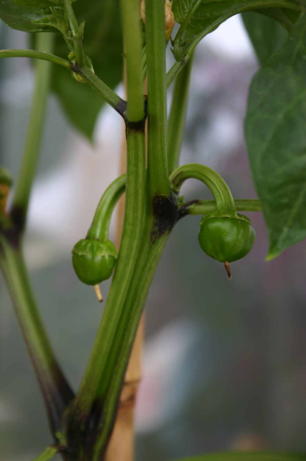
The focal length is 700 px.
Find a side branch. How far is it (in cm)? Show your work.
Position in the image: (32, 137)
Edges: (17, 231), (48, 33)
Size in pixels = √((48 − 17)² + (231 − 33)²) = 200 px
True size ≈ 6.6 cm
Depth = focal length × true size / size in pixels = 700 × 6.6 / 200 = 23.1 cm
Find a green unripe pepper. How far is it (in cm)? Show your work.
Position in the image: (220, 222)
Edges: (191, 163), (239, 258)
Size in pixels = √((239 − 191)² + (258 − 163)²) = 106 px
True size ≈ 2.4 cm
Depth = focal length × true size / size in pixels = 700 × 2.4 / 106 = 15.8 cm
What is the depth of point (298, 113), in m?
0.144
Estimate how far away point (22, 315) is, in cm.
19.6
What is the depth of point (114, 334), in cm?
16.9
